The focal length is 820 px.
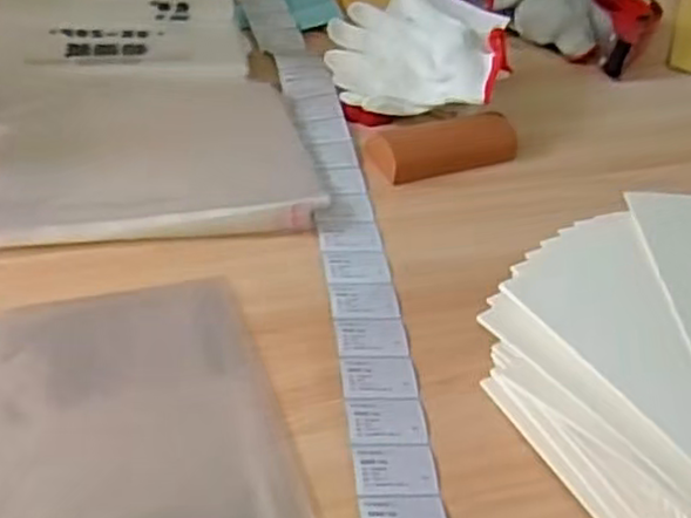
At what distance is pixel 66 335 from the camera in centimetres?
61.9

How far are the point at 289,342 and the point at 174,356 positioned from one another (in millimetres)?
92

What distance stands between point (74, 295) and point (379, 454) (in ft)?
0.89

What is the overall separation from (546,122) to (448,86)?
150 millimetres

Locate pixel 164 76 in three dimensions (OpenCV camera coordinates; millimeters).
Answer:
(-196, -198, 874)

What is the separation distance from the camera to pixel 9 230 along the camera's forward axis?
0.69 metres

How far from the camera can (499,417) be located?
0.64 metres

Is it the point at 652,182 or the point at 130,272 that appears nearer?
the point at 130,272

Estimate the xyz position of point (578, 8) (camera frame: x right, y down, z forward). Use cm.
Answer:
(29.8, -32.0, 104.8)

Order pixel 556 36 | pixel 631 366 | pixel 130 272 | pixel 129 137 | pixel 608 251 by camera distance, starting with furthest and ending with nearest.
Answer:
pixel 556 36, pixel 129 137, pixel 130 272, pixel 608 251, pixel 631 366

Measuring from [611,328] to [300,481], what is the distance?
0.23 metres

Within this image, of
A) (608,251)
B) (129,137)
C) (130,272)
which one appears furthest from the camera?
(129,137)

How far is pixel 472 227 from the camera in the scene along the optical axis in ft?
2.52

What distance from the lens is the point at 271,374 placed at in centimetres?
63.2

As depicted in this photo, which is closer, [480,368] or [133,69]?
[480,368]

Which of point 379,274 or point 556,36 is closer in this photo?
point 379,274

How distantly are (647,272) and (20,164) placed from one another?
1.789 feet

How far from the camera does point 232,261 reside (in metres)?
0.70

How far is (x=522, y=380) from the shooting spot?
1.911ft

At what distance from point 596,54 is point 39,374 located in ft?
2.53

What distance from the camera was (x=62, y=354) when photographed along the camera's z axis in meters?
0.61

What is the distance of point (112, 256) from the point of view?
686mm

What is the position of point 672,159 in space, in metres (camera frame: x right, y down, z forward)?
(0.362, -0.110, 0.918)
